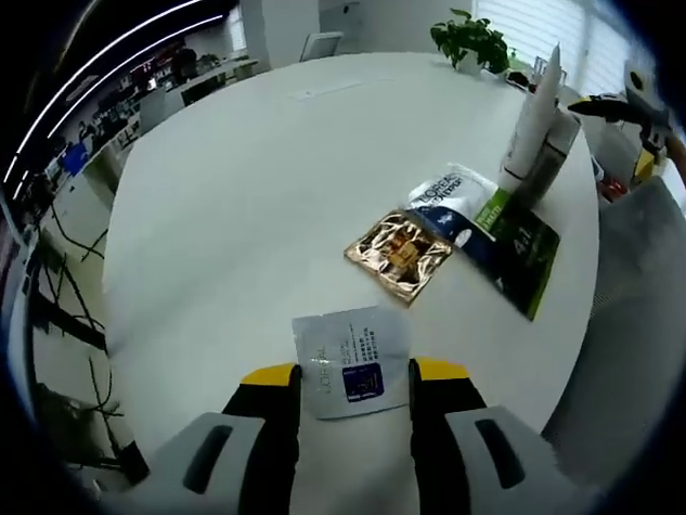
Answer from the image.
Question: How far is the white sachet located at column 351, row 360 from me, looking through this camera? Answer in a sentence.
Answer: The distance between the lens and the white sachet located at column 351, row 360 is 113 millimeters.

Question: What's the distance between the gold foil packet located at column 399, row 254 and the green-black packet located at column 522, row 241? Answer in a sentence.
Answer: The straight-line distance between the gold foil packet located at column 399, row 254 and the green-black packet located at column 522, row 241 is 126 millimeters.

Question: How much greater is the camera distance to the blue-and-white sachet located at column 452, row 200 than to the gold foil packet located at column 399, row 254? Answer in a sentence.
Answer: The extra depth of the blue-and-white sachet located at column 452, row 200 over the gold foil packet located at column 399, row 254 is 26 millimeters.

